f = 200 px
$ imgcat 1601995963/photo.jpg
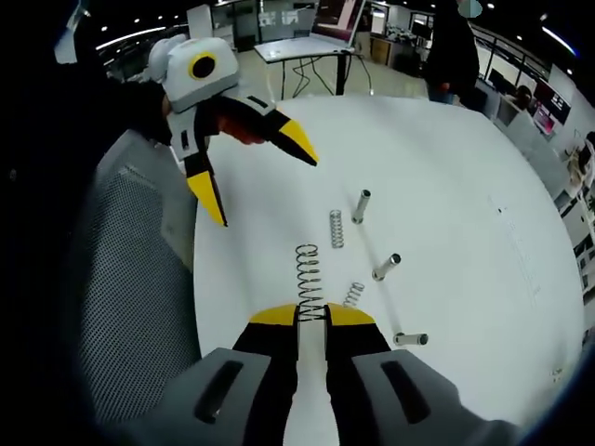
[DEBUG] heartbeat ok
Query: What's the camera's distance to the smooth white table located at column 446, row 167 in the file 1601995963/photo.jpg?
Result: 33.6 centimetres
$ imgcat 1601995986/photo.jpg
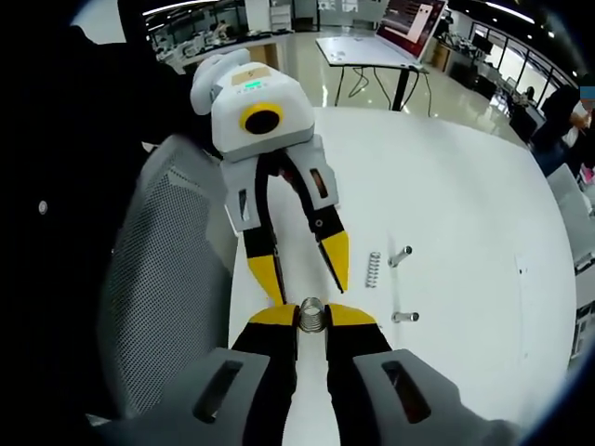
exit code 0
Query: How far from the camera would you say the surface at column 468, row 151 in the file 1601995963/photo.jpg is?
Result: 37.8 centimetres
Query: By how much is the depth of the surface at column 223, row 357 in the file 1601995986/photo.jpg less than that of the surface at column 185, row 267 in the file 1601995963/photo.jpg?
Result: 21.1 centimetres
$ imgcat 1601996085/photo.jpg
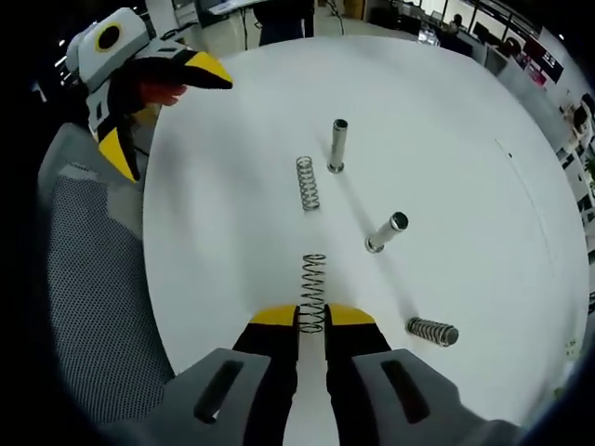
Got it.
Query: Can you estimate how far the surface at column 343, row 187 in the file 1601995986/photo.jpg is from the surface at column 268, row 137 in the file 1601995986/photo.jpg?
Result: 23.2 centimetres
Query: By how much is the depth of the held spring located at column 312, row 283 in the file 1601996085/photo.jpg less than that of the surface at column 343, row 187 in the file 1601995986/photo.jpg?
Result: 18.4 centimetres
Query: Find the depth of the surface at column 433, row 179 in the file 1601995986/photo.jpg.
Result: 33.9 centimetres
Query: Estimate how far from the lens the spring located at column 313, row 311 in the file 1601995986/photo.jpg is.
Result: 11.7 centimetres
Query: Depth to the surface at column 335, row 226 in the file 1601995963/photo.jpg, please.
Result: 26.3 centimetres
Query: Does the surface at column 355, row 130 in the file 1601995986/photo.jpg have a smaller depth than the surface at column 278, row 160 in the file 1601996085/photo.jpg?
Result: no
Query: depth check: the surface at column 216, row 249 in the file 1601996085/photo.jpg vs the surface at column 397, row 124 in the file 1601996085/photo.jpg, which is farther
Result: the surface at column 397, row 124 in the file 1601996085/photo.jpg
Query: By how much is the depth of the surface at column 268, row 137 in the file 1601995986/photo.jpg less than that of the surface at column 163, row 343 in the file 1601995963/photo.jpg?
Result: 4.0 centimetres
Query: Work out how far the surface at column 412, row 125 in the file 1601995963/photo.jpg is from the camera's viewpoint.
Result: 42.1 centimetres
